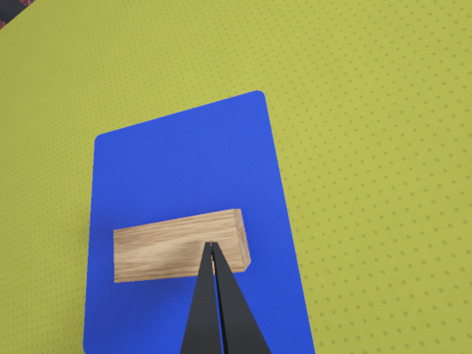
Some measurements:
> Looking at this frame, how far are the fingertips from the block?
[a] 0.46 m
[b] 0.11 m
[c] 0.23 m
[d] 0.06 m
[d]
> What is the two-direction offset between the gripper axis and the surface at column 297, row 250?
[a] 0.09 m to the left / 0.02 m up
[b] 0.09 m to the left / 0.02 m down
[c] 0.09 m to the right / 0.02 m up
[d] 0.09 m to the right / 0.02 m down
[d]
> Give the two-axis move, ignoring depth, that centers the gripper on the surface at column 285, row 282.
[a] 0.08 m to the left / 0.05 m down
[b] 0.08 m to the right / 0.05 m up
[c] 0.08 m to the left / 0.05 m up
[d] 0.08 m to the right / 0.05 m down
[d]
> Robot, is the surface at column 87, row 123 under 0.69 m from your finger tips?
[a] Yes
[b] No
[a]
